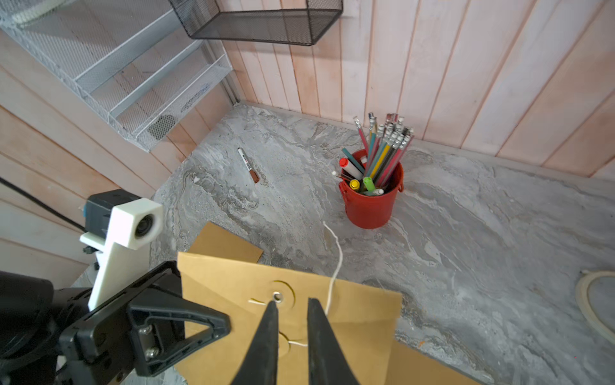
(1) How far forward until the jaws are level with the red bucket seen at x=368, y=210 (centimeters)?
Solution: 25.7 centimeters.
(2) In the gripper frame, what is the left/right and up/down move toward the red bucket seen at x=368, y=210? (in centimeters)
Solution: Right: 12.4 centimeters / down: 10.8 centimeters.
